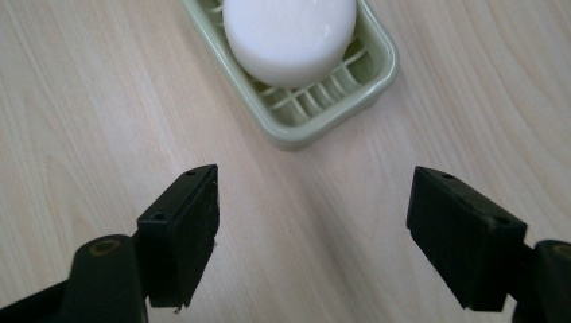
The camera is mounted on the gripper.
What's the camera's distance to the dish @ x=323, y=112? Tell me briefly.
Estimated at 6.1 inches.
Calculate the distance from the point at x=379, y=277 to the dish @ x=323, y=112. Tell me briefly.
Somewhere around 4.3 inches.
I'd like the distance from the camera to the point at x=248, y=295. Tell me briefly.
Close to 7.1 inches.
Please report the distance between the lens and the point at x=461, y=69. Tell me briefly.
Depth: 7.4 inches.
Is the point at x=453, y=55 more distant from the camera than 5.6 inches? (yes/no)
Yes
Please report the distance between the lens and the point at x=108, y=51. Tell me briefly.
Roughly 7.5 inches from the viewpoint.
